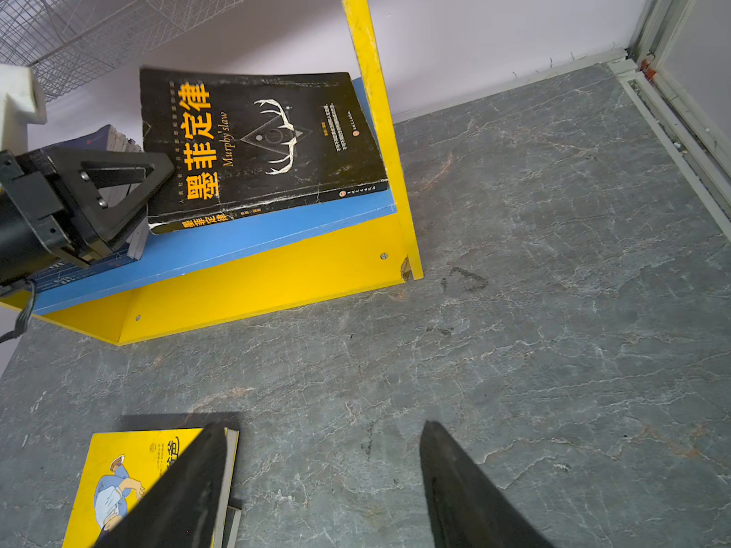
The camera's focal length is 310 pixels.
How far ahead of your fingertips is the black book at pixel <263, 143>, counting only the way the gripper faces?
That'd be 0.244 m.
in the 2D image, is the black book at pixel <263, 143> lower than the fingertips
No.
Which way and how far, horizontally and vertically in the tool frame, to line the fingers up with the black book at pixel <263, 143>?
It's 0.050 m left and 0.053 m up.
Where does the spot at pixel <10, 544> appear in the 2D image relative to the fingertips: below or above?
In the 2D image, the spot at pixel <10, 544> is below the fingertips.
